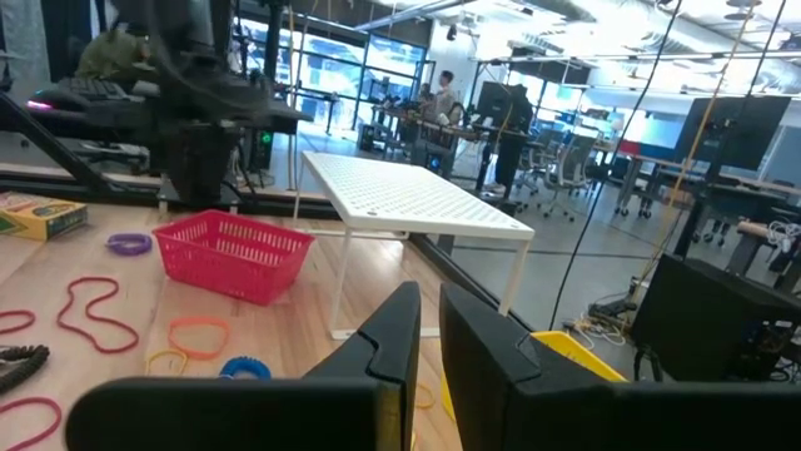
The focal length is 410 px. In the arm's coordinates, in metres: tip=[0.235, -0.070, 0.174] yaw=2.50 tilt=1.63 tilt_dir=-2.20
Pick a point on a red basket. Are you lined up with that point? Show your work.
Red basket: at (254, 269)
Going straight down, the gripper lands: below the picture
Error right in the picture ≈ -0.136 m
Error up in the picture ≈ 0.306 m
Picture right, in the arm's axes = (cos(yaw), sin(yaw)) = (cos(2.50), sin(2.50)) = (-0.801, 0.598)
Picture up, in the arm's axes = (-sin(yaw), cos(yaw)) = (-0.598, -0.801)
Move = error right × picture right + error up × picture up = -0.136 × (-0.801, 0.598) + 0.306 × (-0.598, -0.801) = (-0.074, -0.326) m
Target = tip + move = (0.235, -0.070) + (-0.074, -0.326) = (0.161, -0.396) m
Length of the move = √((-0.074)² + (-0.326)²) = 0.334 m
Lined up (within 0.02 m)? 0.334 ≥ 0.02, so no
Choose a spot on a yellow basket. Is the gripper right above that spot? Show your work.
Yellow basket: at (566, 342)
Going straight down, the gripper lands: below the picture
Error right in the picture ≈ 0.188 m
Error up in the picture ≈ 0.246 m
Picture right, in the arm's axes = (cos(yaw), sin(yaw)) = (cos(2.50), sin(2.50)) = (-0.801, 0.598)
Picture up, in the arm's axes = (-sin(yaw), cos(yaw)) = (-0.598, -0.801)
Move = error right × picture right + error up × picture up = 0.188 × (-0.801, 0.598) + 0.246 × (-0.598, -0.801) = (-0.298, -0.085) m
Target = tip + move = (0.235, -0.070) + (-0.298, -0.085) = (-0.063, -0.155) m
Length of the move = √((-0.298)² + (-0.085)²) = 0.310 m
Lined up (within 0.02 m)? 0.310 ≥ 0.02, so no
